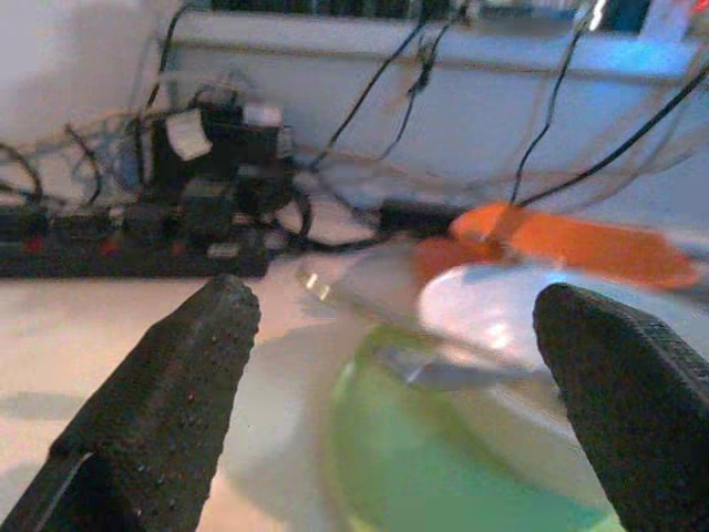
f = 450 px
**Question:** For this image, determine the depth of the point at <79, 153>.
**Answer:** Around 52.8 cm.

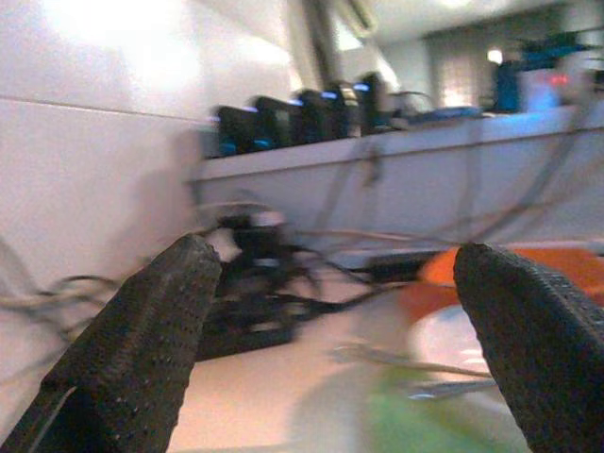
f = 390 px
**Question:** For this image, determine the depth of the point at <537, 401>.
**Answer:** Around 6.9 cm.

